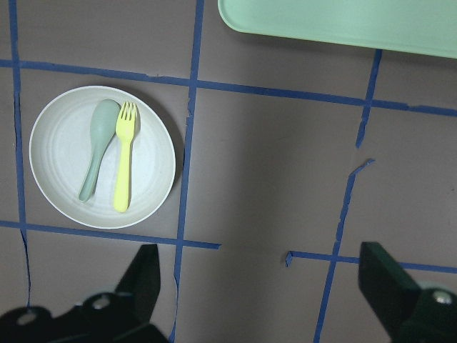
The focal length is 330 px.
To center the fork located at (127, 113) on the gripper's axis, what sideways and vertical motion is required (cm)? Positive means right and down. [-15.9, -5.3]
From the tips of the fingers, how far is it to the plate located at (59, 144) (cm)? 40.8
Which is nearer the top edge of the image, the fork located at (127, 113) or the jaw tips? the fork located at (127, 113)
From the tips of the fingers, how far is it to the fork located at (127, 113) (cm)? 33.9
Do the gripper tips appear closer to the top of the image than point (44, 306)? yes
